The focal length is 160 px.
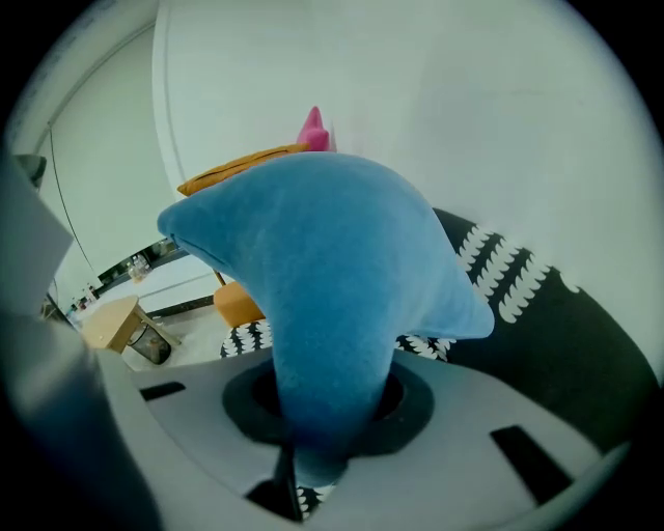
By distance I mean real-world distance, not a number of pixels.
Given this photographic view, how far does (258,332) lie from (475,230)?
0.59m

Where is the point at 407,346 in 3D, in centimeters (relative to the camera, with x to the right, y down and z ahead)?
(19.3, 21.1, 34.7)

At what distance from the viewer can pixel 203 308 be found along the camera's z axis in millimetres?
1046

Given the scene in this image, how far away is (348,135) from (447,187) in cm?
65.3

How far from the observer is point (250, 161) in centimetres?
48.5

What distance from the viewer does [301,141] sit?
614 mm

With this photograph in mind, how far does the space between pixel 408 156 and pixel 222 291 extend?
2.256 ft

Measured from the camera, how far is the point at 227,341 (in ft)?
1.27

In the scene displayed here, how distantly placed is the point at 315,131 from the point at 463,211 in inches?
24.40

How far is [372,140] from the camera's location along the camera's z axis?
1.755ft

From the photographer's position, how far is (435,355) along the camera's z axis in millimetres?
311

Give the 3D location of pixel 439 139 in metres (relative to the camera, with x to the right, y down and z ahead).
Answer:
(0.271, -0.311, 0.283)

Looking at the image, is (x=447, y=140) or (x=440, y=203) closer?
(x=447, y=140)

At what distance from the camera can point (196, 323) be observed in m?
0.94

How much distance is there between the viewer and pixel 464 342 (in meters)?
0.25

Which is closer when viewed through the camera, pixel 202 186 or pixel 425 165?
pixel 425 165
